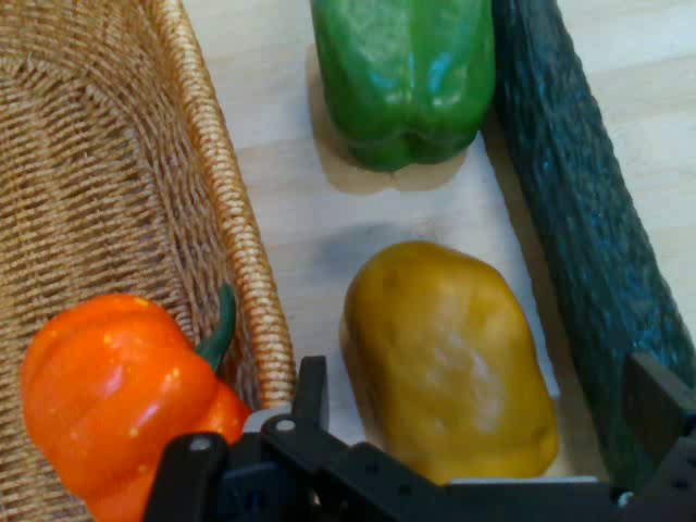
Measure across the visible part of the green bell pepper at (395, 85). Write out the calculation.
Physical size ≈ 6.3 cm
Edge pixels: (323, 85), (494, 85)
Size in the image = 494 - 323 = 171 px
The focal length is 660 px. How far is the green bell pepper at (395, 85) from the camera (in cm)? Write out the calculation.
Depth = focal length × physical size / size in the image = 660 × 6.3 / 171 = 24.3 cm
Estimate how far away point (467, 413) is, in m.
0.20
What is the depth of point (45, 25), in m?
0.30
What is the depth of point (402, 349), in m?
0.21
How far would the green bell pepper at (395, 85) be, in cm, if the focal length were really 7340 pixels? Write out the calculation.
Depth = focal length × physical size / size in the image = 7340 × 6.3 / 171 = 270.4 cm
